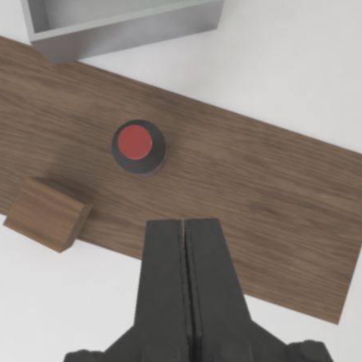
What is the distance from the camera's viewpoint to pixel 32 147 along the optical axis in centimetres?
50.5

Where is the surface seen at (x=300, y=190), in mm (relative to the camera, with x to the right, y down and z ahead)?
(148, 11, 510)

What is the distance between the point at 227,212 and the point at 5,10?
37.7 centimetres

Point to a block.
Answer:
[48, 213]

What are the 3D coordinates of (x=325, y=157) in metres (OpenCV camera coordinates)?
(0.181, -0.030, 0.511)

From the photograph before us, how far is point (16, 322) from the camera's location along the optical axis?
502 millimetres

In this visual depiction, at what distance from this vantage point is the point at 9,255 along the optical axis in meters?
0.503

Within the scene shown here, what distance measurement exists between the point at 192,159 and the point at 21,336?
300mm

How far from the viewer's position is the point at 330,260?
20.04 inches

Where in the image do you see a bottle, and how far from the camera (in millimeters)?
(139, 148), 366 millimeters

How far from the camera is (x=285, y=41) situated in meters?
0.514

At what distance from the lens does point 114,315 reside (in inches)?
19.85

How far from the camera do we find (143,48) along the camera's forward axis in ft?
1.675

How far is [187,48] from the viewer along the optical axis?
51.2cm
